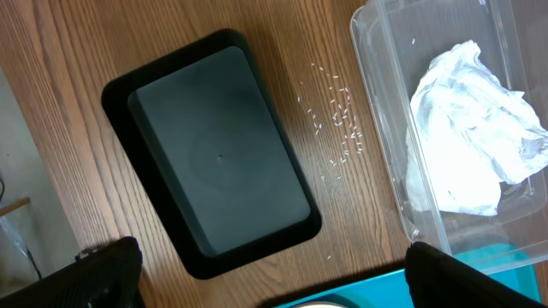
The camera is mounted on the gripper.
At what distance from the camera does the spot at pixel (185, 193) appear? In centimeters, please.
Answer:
38 cm
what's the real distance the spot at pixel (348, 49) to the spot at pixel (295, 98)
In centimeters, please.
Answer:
9 cm
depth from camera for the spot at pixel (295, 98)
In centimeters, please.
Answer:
36 cm
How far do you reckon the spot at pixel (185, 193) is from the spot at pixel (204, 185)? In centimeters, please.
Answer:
3 cm
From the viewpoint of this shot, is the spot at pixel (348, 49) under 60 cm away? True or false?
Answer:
true
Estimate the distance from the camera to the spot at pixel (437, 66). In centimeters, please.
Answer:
33 cm
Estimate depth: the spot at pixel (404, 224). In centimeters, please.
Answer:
38 cm
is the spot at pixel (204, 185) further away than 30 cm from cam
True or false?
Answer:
true
